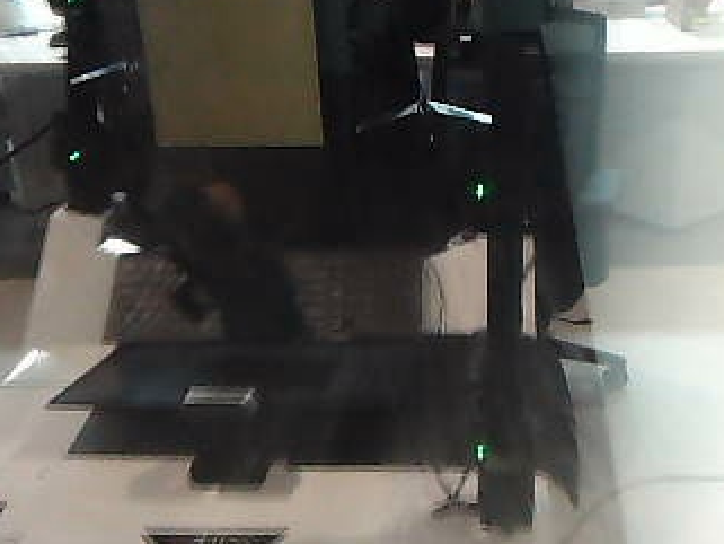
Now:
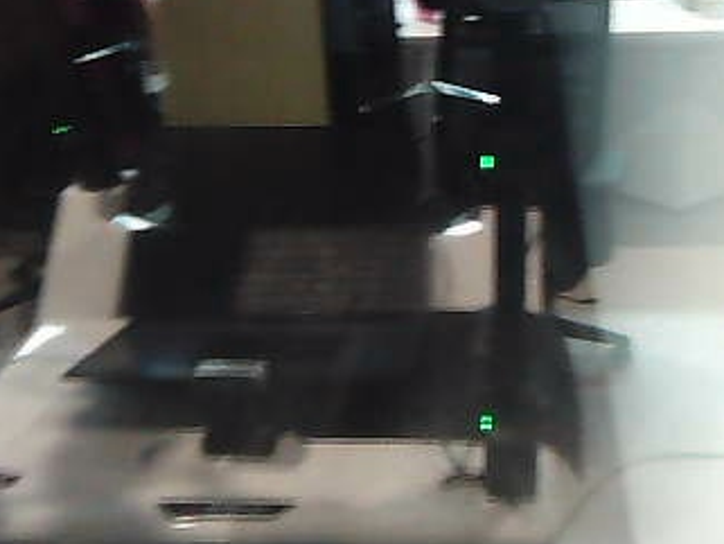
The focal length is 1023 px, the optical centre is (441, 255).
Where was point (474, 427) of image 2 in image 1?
[469, 454]
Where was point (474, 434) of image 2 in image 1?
[469, 461]
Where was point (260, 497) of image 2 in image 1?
[249, 527]
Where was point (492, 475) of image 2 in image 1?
[486, 503]
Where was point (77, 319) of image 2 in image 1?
[64, 345]
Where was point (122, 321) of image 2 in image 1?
[109, 347]
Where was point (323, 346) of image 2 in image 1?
[314, 371]
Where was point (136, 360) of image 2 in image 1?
[122, 386]
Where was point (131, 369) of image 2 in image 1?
[117, 396]
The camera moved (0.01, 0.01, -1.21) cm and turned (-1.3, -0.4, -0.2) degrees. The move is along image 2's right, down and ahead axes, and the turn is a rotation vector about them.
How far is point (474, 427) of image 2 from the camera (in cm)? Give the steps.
Same point in image 1: (469, 454)
Lens distortion: small
Corrected for the turn = (469, 454) rotated by (1.3, 0.4, 0.2) degrees = (475, 430)
Parallax in y = 430 − 427 = 3 px, too small to triangulate
Estimated depth ≈ 120.2 cm
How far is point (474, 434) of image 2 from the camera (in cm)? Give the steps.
Same point in image 1: (469, 461)
Lens distortion: small
Corrected for the turn = (469, 461) rotated by (1.3, 0.4, 0.2) degrees = (475, 437)
Parallax in y = 437 − 434 = 3 px, too small to triangulate
Estimated depth ≈ 119.9 cm
